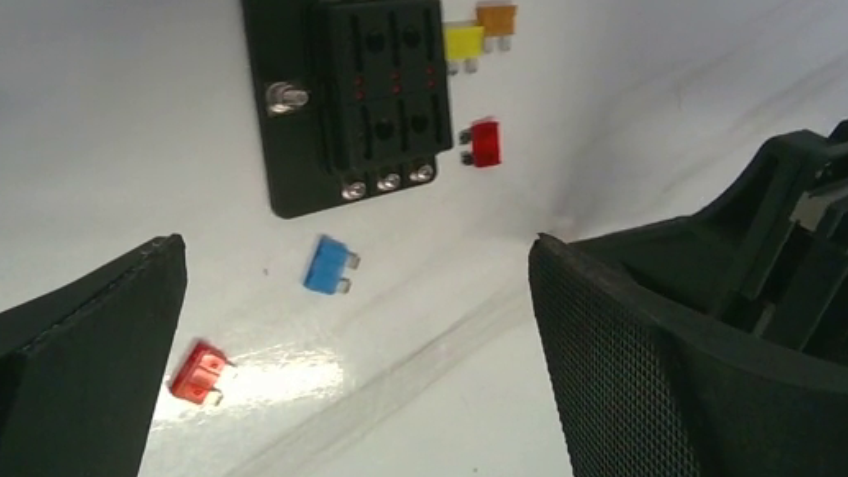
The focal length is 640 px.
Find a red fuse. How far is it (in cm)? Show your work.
Position in the image: (481, 135)
Opposite edges: (479, 120), (481, 168)
Size in the image = sqrt((481 - 479)^2 + (168 - 120)^2) = 48 px
Real size ≈ 2.0 cm
Depth = focal length * real size / size in the image = 640 * 2.0 / 48 = 26.7 cm
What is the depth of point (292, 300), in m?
0.237
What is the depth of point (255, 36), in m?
0.215
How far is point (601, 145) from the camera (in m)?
0.312
